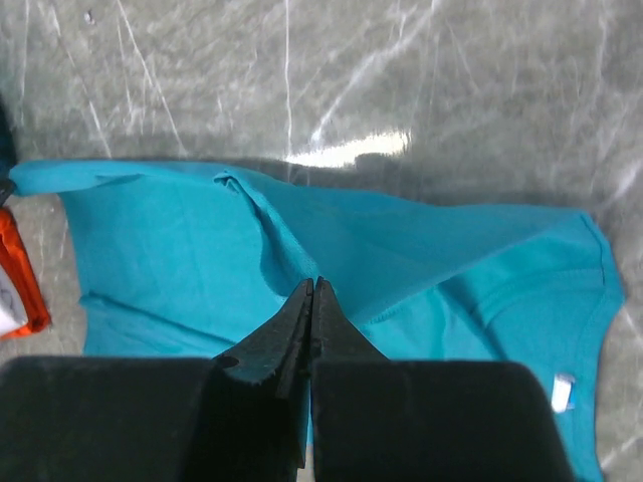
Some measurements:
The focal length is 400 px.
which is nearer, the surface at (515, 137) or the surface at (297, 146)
the surface at (515, 137)
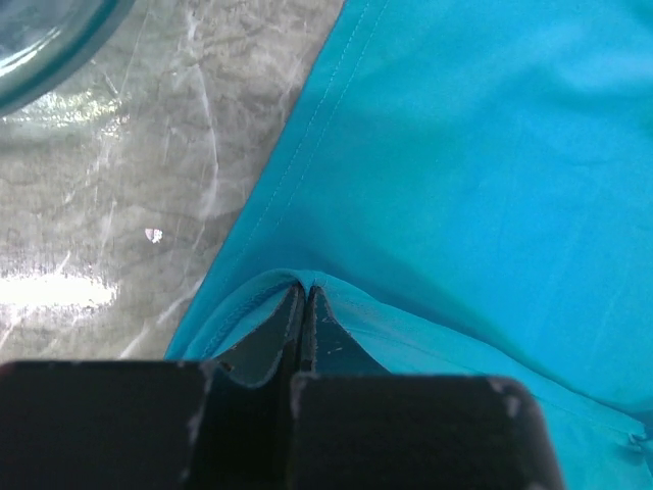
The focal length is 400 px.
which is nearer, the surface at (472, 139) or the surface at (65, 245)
the surface at (65, 245)
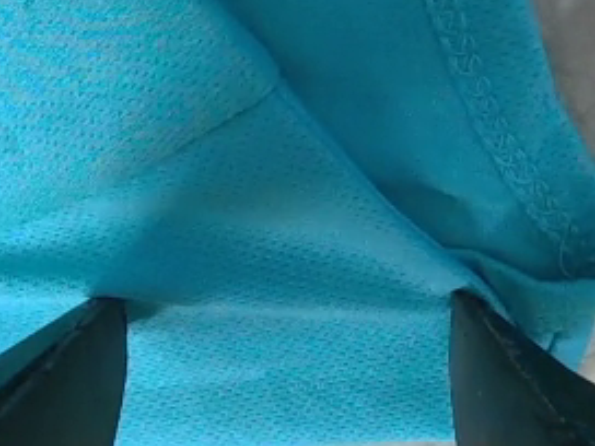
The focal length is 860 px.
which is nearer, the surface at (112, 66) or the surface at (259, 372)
the surface at (112, 66)
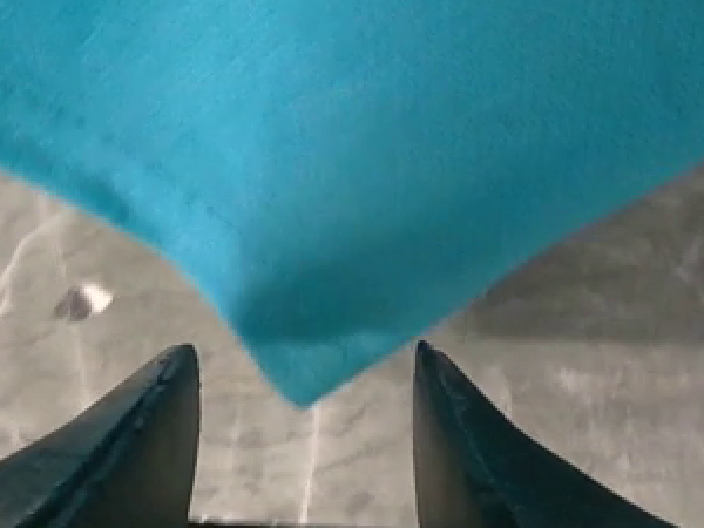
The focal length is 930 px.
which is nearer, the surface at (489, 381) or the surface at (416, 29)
the surface at (416, 29)
